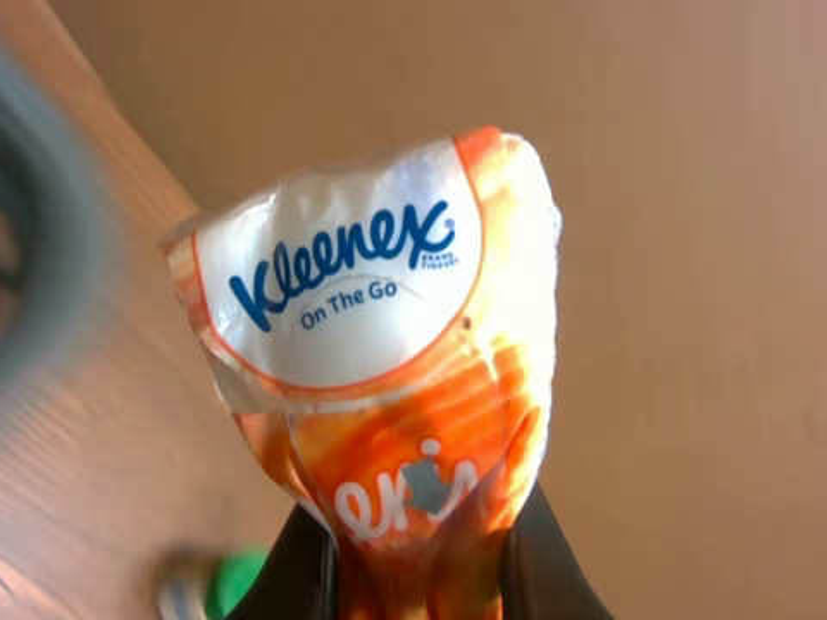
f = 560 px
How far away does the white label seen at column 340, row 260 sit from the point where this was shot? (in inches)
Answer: 3 inches
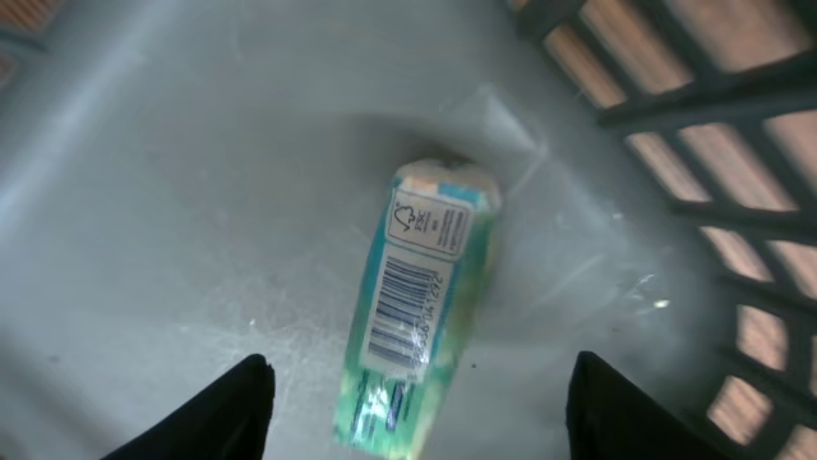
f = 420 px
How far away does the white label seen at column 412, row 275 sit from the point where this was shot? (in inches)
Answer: 4 inches
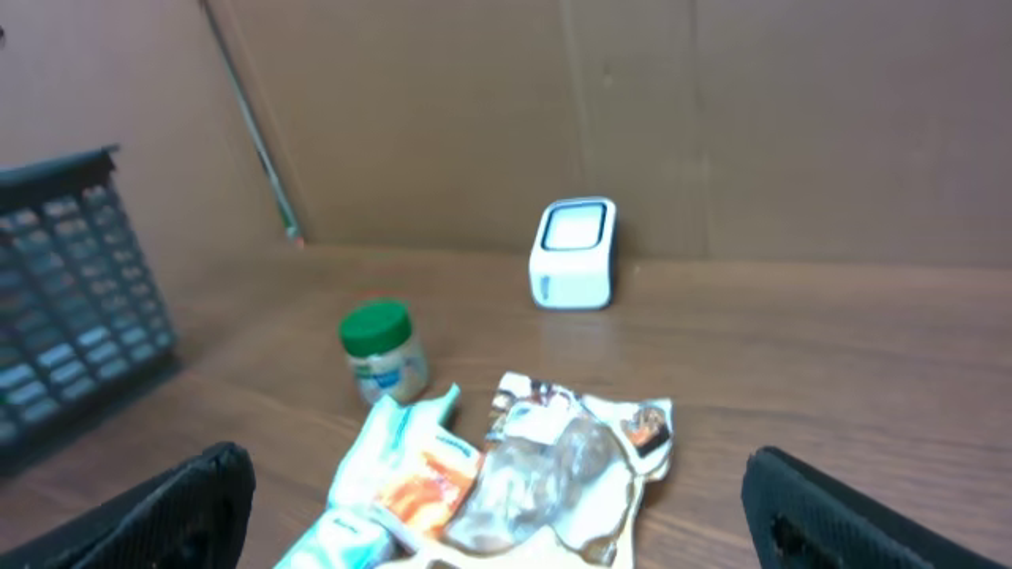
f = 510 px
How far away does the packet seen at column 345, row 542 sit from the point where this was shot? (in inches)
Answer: 13 inches
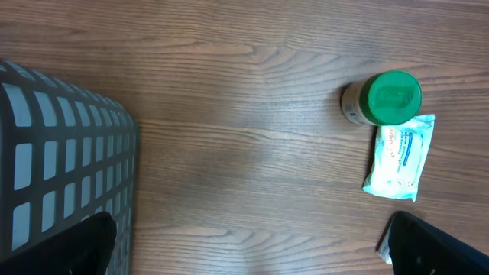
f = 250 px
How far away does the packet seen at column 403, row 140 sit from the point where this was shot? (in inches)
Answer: 14 inches
